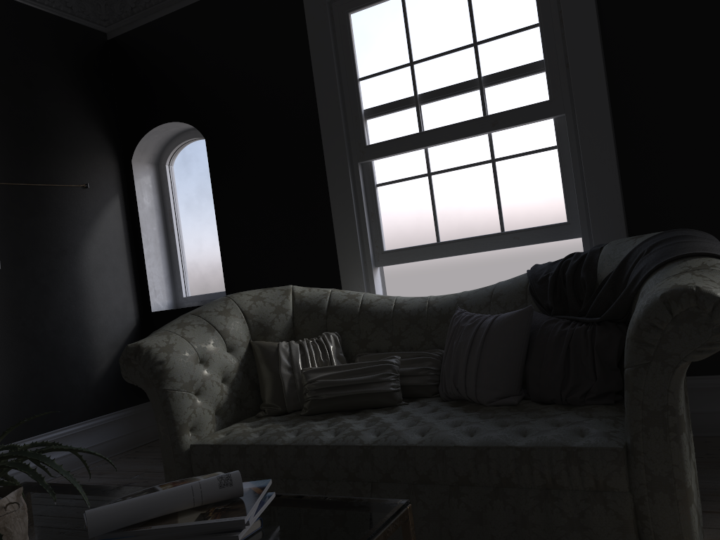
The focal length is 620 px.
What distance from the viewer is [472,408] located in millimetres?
2875

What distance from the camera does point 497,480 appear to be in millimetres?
2315

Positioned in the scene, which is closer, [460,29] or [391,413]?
[391,413]

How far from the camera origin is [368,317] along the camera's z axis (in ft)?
11.9

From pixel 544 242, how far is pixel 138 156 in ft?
11.6

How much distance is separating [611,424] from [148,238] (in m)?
4.24

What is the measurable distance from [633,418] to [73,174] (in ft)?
14.6

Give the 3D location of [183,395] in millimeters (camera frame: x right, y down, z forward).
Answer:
(-880, 565, 3116)

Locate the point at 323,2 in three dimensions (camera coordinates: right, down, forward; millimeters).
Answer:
(-247, -1907, 4245)

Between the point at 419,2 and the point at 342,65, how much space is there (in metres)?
0.64

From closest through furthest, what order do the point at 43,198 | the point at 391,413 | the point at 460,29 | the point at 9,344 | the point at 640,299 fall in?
the point at 640,299 < the point at 391,413 < the point at 460,29 < the point at 9,344 < the point at 43,198

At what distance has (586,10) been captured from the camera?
137 inches

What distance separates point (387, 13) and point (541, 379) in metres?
2.65

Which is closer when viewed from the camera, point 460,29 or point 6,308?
point 460,29

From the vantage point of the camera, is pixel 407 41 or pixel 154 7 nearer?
pixel 407 41

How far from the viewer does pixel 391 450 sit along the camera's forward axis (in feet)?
8.27

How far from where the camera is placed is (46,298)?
181 inches

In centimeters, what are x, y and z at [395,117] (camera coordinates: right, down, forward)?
(23, -109, 411)

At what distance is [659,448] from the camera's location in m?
2.04

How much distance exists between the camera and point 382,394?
3.10 meters

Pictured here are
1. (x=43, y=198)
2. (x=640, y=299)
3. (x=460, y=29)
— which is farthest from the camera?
(x=43, y=198)

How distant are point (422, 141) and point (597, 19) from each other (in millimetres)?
1204

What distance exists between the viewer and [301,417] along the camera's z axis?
315 cm
